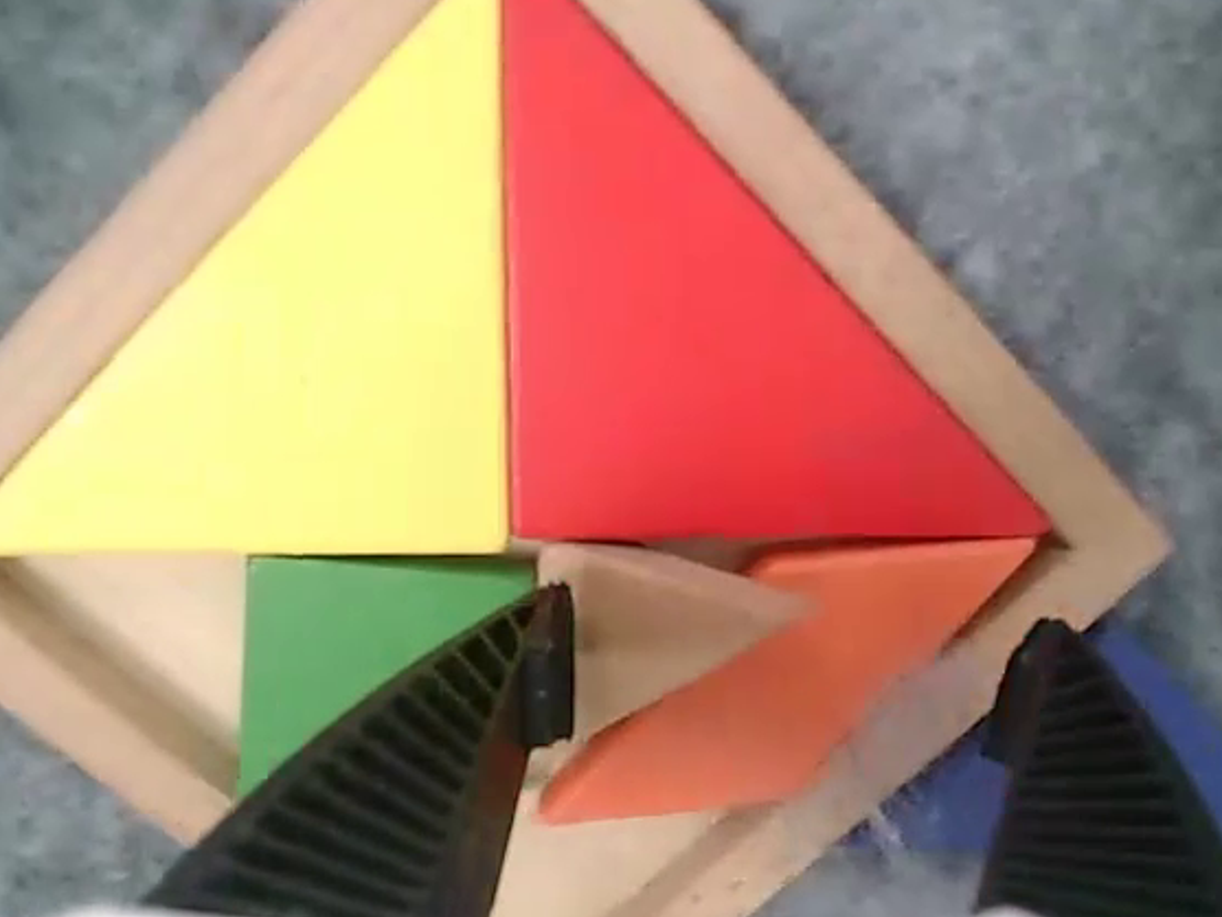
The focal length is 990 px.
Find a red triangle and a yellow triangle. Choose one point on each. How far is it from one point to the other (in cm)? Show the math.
Red triangle: pixel (703, 391), depth ≈ 12.0 cm
Yellow triangle: pixel (303, 402), depth ≈ 11.8 cm
Gap in the image plane ≈ 4.8 cm
Depth gap = 12.0 - 11.8 = 0.2 cm
Distance = √(gap in the image plane² + depth gap²) = √(4.8² + 0.2²) = 4.8 cm
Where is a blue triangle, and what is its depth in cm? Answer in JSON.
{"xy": [948, 808], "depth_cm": 13.9}
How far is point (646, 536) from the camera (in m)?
0.12
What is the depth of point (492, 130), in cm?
11.2
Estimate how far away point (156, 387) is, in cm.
11.7
